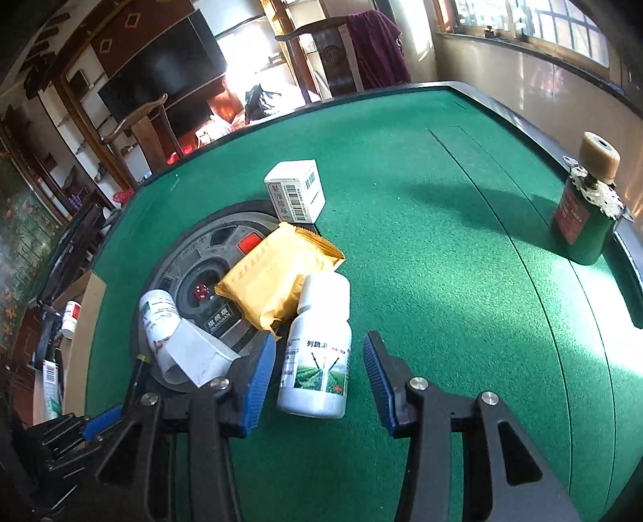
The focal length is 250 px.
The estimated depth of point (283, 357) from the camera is 15.0 centimeters.
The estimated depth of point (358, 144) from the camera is 28.3 centimeters.
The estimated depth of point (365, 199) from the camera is 21.7 centimeters.
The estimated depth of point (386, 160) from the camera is 24.6 centimeters.
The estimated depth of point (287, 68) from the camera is 144.7 centimeters.
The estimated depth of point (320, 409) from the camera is 9.9 centimeters.
